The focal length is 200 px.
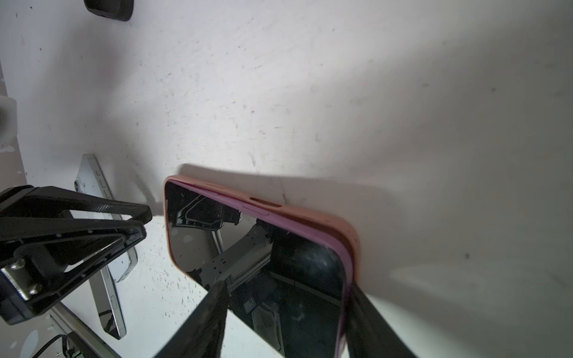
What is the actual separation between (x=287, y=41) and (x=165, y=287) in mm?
232

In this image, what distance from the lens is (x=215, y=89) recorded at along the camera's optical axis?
0.411 feet

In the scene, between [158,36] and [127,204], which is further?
[127,204]

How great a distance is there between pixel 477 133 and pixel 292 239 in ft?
0.262

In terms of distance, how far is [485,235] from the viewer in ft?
0.243

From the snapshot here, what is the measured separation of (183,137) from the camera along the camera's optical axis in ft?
0.487

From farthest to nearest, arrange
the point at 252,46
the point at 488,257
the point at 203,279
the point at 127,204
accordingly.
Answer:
the point at 127,204 → the point at 203,279 → the point at 252,46 → the point at 488,257

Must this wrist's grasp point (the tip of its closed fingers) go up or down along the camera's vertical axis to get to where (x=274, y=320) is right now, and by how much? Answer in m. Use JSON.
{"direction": "down", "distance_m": 0.021}

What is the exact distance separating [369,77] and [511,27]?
4.2cm

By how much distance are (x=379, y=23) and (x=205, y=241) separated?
148mm

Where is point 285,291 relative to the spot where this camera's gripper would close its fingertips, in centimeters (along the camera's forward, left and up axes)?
(0.6, -0.1, -0.4)

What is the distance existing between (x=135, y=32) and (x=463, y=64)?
8.57 inches

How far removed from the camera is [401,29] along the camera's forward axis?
0.251 ft

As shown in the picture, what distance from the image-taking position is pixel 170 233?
158 millimetres

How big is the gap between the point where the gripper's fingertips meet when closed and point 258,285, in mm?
22

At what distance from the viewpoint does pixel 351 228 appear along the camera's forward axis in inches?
3.87

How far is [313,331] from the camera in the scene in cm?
9.4

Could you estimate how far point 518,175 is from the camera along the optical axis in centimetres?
6.7

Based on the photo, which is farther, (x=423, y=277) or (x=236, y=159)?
(x=236, y=159)

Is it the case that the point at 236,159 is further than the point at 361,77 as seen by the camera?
Yes

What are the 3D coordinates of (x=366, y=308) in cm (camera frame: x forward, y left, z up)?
(7.4, -3.0, -4.6)

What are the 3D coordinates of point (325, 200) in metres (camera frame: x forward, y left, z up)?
(0.102, -0.020, -0.012)

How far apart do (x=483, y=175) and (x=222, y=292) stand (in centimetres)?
10.9

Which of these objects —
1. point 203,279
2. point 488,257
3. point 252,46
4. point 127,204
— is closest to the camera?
point 488,257

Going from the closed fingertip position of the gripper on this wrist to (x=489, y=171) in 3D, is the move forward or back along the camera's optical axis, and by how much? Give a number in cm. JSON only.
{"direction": "back", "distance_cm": 2.4}

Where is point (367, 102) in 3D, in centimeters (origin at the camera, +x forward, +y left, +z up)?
(8.6, -3.5, 2.9)

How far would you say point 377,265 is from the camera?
0.313ft
